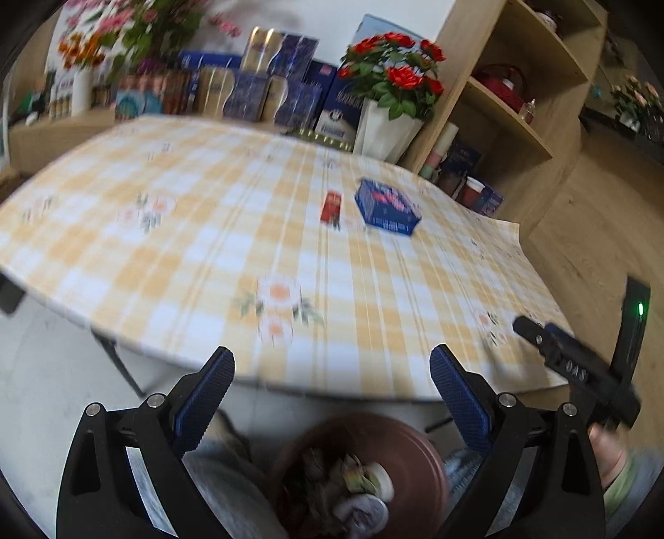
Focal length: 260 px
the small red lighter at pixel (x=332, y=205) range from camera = 13 in
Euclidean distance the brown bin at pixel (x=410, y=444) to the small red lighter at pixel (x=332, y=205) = 15 in
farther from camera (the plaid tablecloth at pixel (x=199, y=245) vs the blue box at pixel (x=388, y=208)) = The blue box
